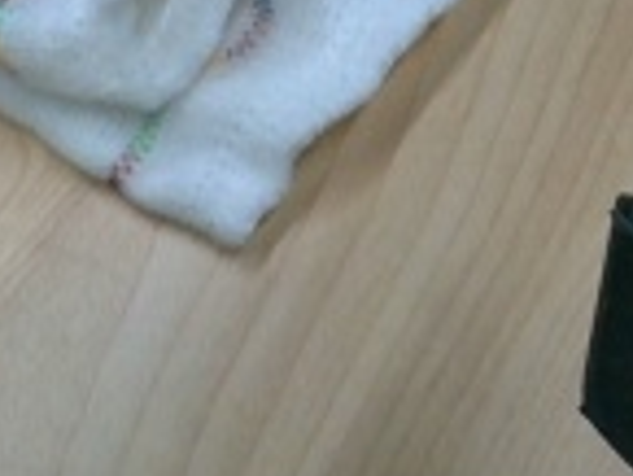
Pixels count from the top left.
Could you estimate how far the point at (124, 259) is from the camera?
=> 17.7 cm
Distance from the point at (473, 425) to the point at (312, 146)?
=> 6.1 cm
depth from camera for the point at (473, 425)
=> 16.0 cm
Can you measure the point at (124, 259) to the point at (512, 89)?
=> 8.1 cm
